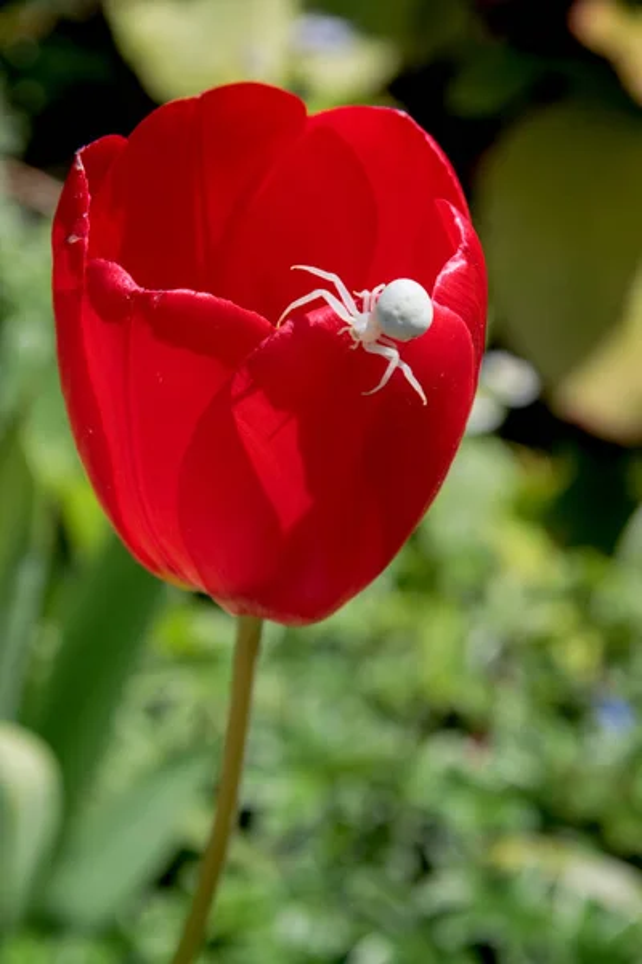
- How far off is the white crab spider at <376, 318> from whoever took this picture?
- ~22.5 cm
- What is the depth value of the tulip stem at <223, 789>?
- ~25.9 cm
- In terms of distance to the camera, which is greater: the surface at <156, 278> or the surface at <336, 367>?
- the surface at <156, 278>
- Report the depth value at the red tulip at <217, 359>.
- ~23.3 cm
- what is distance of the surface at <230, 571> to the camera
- ~24.5 cm
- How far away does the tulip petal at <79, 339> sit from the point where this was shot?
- ~24.0 cm
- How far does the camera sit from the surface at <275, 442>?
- ~23.4 cm
